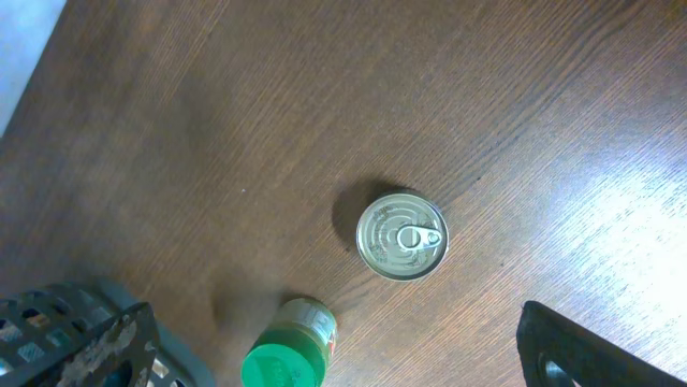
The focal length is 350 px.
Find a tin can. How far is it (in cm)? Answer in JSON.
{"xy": [402, 234], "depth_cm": 29.1}
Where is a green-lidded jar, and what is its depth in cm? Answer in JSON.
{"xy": [290, 356], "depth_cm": 27.3}
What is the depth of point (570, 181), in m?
0.287
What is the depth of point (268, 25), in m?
0.315
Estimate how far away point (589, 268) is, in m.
0.295
